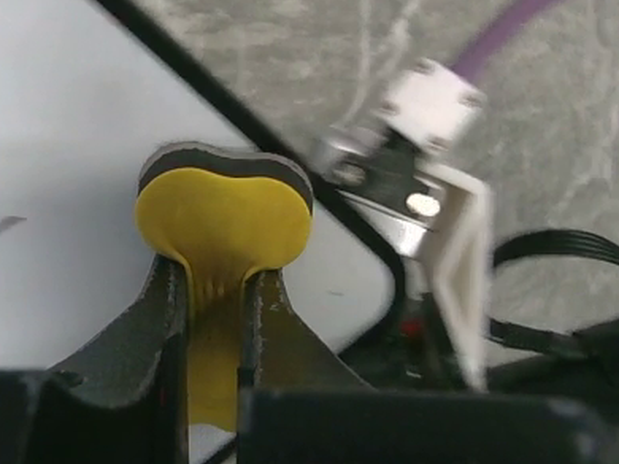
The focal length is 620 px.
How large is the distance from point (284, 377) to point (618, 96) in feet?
1.622

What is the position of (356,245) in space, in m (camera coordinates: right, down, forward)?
(0.012, 0.003, 0.166)

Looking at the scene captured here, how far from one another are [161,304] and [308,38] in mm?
249

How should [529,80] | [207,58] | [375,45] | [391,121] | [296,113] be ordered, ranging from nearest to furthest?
1. [391,121]
2. [207,58]
3. [296,113]
4. [375,45]
5. [529,80]

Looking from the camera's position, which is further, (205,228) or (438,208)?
(438,208)

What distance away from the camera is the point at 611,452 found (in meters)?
0.039

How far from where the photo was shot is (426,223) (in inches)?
6.30

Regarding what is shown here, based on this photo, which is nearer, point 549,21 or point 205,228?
point 205,228

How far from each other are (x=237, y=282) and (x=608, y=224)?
0.421 metres

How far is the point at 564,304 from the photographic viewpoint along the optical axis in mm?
446

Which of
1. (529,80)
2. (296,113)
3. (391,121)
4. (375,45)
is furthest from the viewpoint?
(529,80)

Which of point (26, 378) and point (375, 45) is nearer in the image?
point (26, 378)

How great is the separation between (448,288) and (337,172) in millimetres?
40

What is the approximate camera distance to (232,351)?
137mm

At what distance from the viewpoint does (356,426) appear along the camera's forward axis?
0.039 metres

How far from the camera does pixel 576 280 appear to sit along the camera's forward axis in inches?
17.92

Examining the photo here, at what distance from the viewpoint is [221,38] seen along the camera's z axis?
0.298m

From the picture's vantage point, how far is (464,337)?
158 mm

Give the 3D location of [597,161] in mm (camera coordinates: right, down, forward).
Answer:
(212, -53, 476)

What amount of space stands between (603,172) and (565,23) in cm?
11.4

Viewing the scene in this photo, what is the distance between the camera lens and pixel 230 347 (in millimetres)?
136

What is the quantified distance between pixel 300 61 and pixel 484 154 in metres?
0.147

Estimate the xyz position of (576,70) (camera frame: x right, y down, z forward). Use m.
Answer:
(0.196, -0.119, 0.467)
